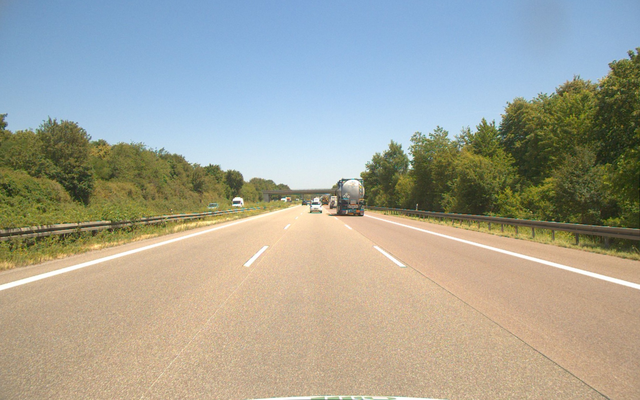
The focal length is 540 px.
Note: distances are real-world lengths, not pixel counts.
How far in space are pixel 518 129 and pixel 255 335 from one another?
6069 cm

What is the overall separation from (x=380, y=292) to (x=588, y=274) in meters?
5.11

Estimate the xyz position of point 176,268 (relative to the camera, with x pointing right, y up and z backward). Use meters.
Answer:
(-3.39, -1.55, -12.26)

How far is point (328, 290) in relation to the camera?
9233mm

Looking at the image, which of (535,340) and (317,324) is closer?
(535,340)

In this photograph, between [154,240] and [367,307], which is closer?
[367,307]

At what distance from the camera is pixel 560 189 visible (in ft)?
98.5

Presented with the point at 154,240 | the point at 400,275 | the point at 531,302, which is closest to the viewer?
the point at 531,302

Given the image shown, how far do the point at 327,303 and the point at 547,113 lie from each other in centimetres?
4131

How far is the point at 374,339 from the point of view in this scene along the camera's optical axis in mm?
6085

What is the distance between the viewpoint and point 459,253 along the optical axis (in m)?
16.2

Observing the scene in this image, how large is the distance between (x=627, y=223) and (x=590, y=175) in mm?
12466

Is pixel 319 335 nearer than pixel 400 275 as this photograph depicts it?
Yes

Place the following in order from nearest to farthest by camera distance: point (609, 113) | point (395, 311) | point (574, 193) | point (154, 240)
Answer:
point (395, 311), point (154, 240), point (574, 193), point (609, 113)

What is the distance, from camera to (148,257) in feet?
47.9

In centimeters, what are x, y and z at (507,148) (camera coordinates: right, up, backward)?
(2102, 527, -6216)

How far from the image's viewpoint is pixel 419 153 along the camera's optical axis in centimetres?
6249

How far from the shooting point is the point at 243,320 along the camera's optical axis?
687 cm

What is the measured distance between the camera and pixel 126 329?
21.0 ft

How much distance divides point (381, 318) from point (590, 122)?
3787cm

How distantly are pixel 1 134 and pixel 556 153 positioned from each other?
166 ft

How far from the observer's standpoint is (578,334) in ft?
20.4

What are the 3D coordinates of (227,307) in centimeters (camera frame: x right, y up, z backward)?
(-142, -154, -780)
